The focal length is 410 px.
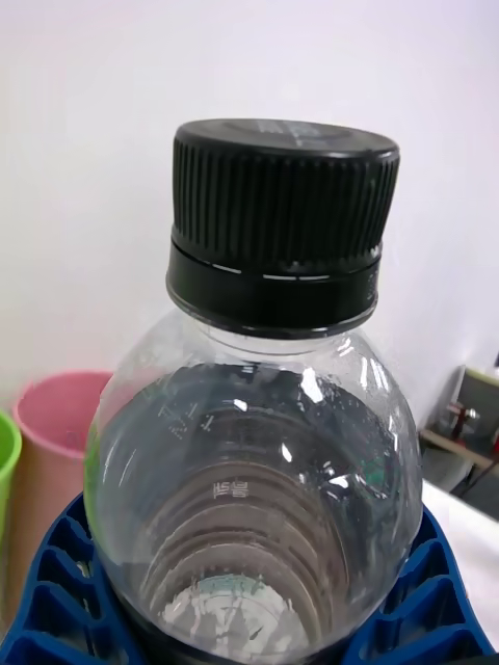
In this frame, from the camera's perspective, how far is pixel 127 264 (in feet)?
1.382

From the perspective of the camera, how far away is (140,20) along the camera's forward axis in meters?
0.358

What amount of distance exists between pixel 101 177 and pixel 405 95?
0.534 meters

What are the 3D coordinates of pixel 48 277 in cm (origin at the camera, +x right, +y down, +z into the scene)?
(-18.2, -5.2, 37.1)

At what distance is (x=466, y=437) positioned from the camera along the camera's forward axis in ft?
4.606

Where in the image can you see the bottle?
(260, 468)

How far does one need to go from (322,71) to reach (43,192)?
0.392 meters

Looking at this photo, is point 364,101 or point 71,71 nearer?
point 71,71

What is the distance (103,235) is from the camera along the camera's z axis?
1.290 feet

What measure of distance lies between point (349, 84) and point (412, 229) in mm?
345

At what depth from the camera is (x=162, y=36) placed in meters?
0.375

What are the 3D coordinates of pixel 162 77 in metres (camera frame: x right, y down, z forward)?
(-0.081, -0.245, 0.386)

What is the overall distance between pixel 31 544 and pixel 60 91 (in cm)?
36.2

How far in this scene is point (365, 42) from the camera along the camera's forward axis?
1.811ft

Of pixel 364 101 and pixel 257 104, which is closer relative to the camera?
pixel 257 104

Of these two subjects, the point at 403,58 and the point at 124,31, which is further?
the point at 403,58

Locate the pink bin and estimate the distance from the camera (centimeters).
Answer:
[47,447], 28.6 centimeters

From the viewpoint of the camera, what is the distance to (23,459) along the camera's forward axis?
11.64 inches

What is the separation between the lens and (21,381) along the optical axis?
0.389 metres
